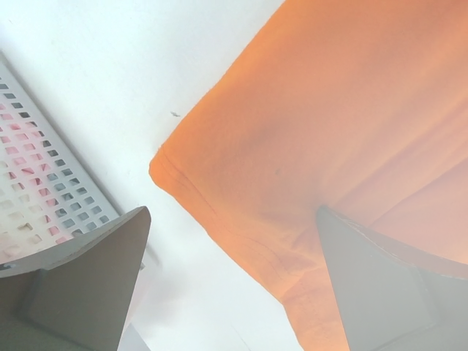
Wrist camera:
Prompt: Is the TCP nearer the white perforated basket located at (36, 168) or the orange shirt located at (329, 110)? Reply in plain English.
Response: The orange shirt is nearest.

